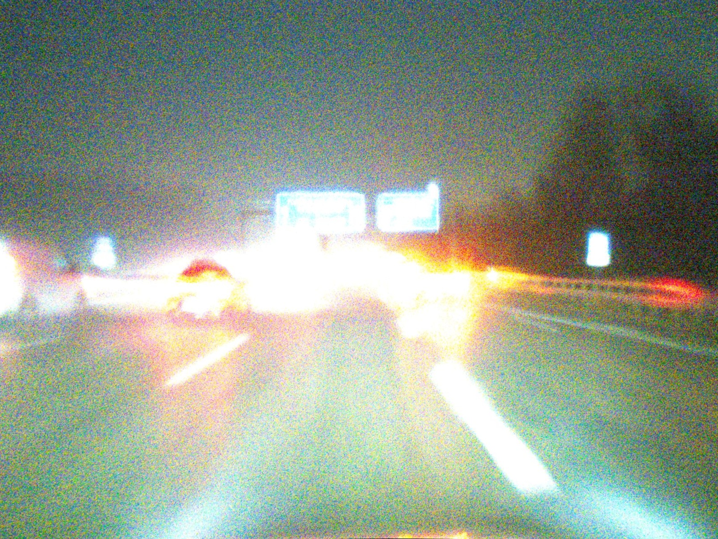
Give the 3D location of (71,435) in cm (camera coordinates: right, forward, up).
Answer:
(-261, 674, -143)

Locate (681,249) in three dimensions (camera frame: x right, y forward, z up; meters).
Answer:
(13.10, 28.84, 0.78)

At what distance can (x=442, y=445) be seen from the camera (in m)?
6.49

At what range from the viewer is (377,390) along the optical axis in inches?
356

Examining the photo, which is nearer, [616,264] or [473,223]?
[616,264]

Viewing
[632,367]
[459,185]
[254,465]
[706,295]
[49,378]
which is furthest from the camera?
[459,185]

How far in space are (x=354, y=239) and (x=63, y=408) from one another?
228 feet

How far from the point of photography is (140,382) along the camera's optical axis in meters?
9.73

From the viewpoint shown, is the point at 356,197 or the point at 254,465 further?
the point at 356,197

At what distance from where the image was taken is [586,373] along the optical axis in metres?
10.7

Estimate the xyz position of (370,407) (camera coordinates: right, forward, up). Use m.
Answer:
(0.13, 8.07, -1.46)

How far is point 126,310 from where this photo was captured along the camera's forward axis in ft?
115

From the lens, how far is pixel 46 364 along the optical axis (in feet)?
37.2

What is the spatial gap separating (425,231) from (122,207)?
4623cm

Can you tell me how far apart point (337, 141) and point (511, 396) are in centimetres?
6940

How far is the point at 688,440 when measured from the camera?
657cm

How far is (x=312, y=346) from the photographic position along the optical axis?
14089 mm

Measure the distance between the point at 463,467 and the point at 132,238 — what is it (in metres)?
31.6

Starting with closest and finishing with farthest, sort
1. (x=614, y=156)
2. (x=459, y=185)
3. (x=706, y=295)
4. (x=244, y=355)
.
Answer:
(x=244, y=355) → (x=706, y=295) → (x=614, y=156) → (x=459, y=185)

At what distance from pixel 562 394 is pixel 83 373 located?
6638 mm

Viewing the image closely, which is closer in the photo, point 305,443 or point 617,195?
point 305,443

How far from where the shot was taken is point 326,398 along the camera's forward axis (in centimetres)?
885

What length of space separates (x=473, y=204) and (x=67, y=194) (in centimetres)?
5005
